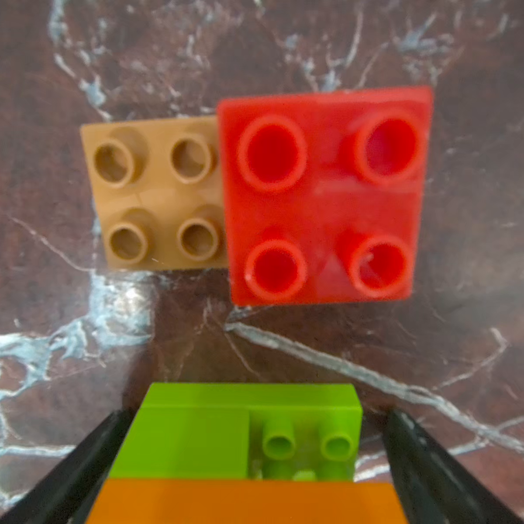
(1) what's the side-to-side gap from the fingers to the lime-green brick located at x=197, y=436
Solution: 0.6 in left, more or less.
